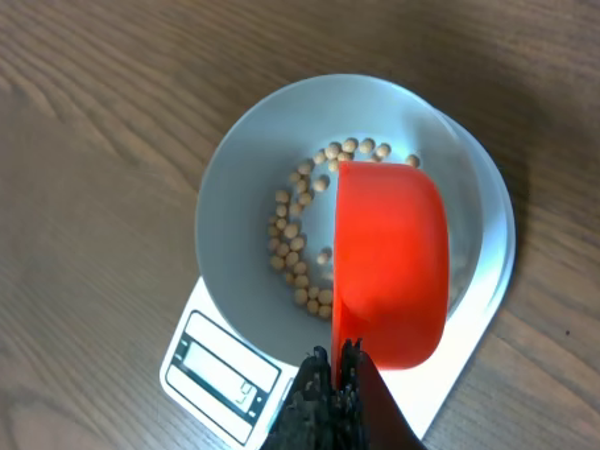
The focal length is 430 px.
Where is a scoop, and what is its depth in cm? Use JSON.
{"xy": [390, 231], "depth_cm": 10.8}
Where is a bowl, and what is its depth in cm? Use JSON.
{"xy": [332, 107], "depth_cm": 18.9}
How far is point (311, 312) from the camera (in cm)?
20.9
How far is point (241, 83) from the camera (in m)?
0.286
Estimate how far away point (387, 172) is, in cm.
12.1
